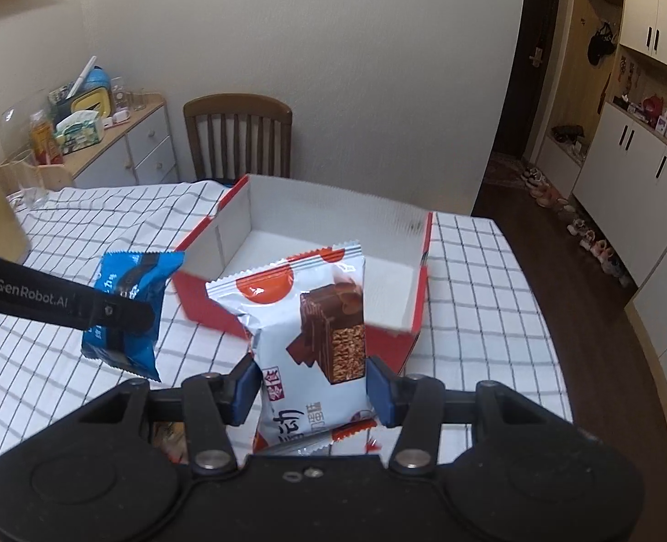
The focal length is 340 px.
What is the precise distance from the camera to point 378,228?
48.6cm

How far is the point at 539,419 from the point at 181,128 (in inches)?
55.39

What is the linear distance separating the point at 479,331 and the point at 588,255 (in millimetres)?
2093

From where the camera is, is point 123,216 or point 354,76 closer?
point 123,216

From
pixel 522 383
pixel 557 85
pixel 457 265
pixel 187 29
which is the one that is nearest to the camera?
pixel 522 383

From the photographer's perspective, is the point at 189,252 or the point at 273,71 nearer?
the point at 189,252

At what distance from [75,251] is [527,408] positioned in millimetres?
678

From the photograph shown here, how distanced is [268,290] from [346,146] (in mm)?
1199

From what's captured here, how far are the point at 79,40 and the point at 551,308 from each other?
2.467m

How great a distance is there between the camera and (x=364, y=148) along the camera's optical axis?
4.043ft

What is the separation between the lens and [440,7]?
2.718 ft

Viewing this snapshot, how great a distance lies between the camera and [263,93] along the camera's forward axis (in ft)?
3.557

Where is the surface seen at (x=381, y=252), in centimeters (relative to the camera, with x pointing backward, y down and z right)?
(-51.2, -2.8, 7.3)

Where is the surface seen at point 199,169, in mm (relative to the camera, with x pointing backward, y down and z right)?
(-1263, -418, -537)

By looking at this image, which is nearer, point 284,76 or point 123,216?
point 123,216

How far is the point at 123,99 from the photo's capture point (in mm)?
954

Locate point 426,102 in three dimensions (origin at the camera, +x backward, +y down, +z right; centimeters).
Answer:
(-108.5, -60.4, 33.8)

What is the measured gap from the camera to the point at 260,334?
0.405ft

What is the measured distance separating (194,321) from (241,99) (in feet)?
3.052

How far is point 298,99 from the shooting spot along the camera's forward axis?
1.099 meters

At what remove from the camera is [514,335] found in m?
0.434

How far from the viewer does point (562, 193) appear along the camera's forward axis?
2.192m

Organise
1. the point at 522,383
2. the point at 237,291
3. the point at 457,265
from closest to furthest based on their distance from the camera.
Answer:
the point at 237,291
the point at 522,383
the point at 457,265
